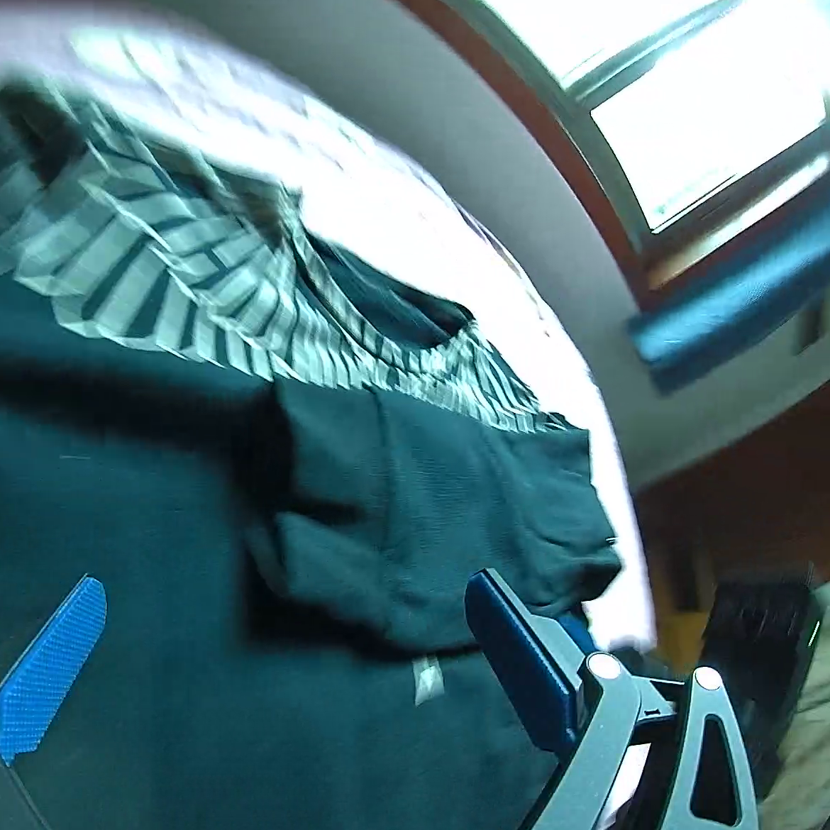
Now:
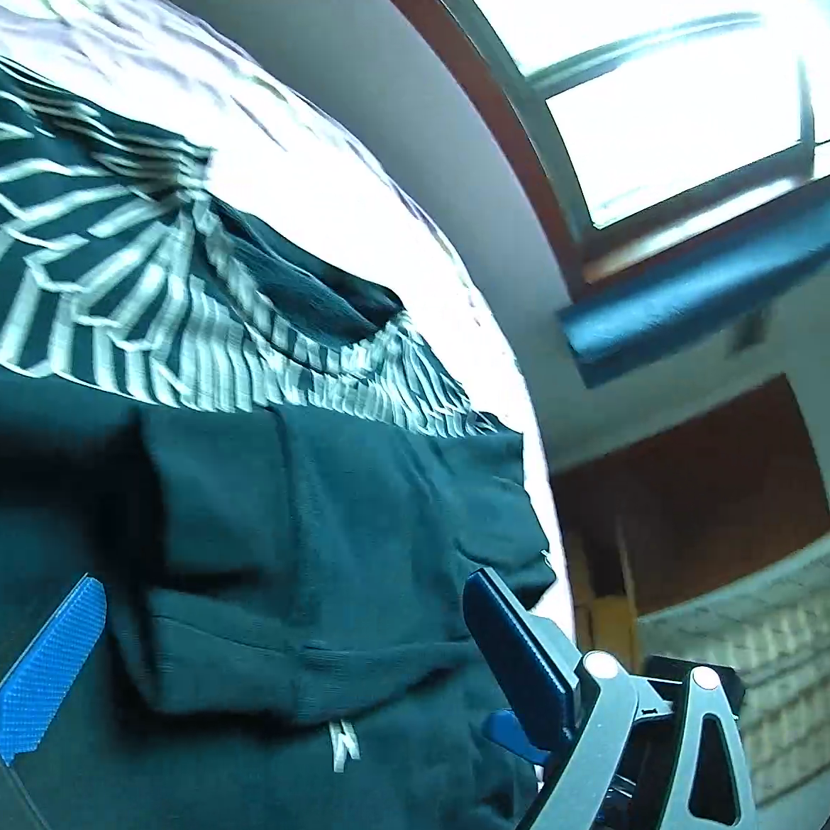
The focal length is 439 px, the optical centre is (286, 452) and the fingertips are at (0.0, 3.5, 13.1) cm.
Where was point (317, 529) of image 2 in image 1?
[406, 486]
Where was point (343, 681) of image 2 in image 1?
[428, 616]
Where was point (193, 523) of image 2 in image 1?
[314, 463]
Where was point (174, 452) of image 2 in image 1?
[301, 409]
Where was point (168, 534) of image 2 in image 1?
[295, 469]
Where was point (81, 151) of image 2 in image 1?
[199, 190]
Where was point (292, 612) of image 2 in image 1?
[385, 549]
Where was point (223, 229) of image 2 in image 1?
[319, 257]
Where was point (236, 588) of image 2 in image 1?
[342, 522]
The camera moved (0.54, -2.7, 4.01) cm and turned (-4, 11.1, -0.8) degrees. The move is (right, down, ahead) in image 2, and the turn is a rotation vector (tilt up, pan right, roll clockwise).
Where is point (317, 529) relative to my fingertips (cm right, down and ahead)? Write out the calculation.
In image 1: (406, 486)
Lens distortion: small
Without the rotation = (406, 486) rotated by (4, -11.1, 0.8) degrees = (318, 456)
Parallax in y = 456 - 529 = -73 px
Pixels from centre = 456 - 452 = 4 px
Depth = (focal length * move down - pixels from centre * move ahead) / parallax = (439 * (-2.7) - 4 * 4.01) / (-73) = (-1185.3 - 16.04) / (-73) = -1201.34 / (-73) = 16.5 cm
Right of the camera = (x - centre x) * depth / focal length = (317 - 286) * 16.5 / 439 = 1.2 cm
Down from the camera = (y - centre y) * depth / focal length = (529 - 452) * 16.5 / 439 = 2.9 cm
Offset = (right, down, depth) - fingertips = (1.2, 2.9, 16.5) - (0.0, 3.5, 13.1) = (1.2, -0.6, 3.4) cm
Is that point where the fingertips would close? no
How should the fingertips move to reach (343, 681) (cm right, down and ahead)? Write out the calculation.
In image 1: (428, 616)
Lens distortion: large, but it mostly cancels out here
Without the rotation = (428, 616) rotated by (4, -11.1, 0.8) degrees = (334, 577)
Parallax in y = 577 - 681 = -104 px
Pixels from centre = 577 - 452 = 125 px
Depth = (focal length * move down - pixels from centre * move ahead) / parallax = (439 * (-2.7) - 125 * 4.01) / (-104) = (-1185.3 - 501.25) / (-104) = -1686.55 / (-104) = 16.2 cm
Right of the camera ~ 2.4 cm
Down from the camera ~ 9.4 cm
Offset = (right, down, depth) - fingertips = (2.4, 9.4, 16.2) - (0.0, 3.5, 13.1) = (2.4, 5.9, 3.1) cm
Is that point where the fingertips would close? no
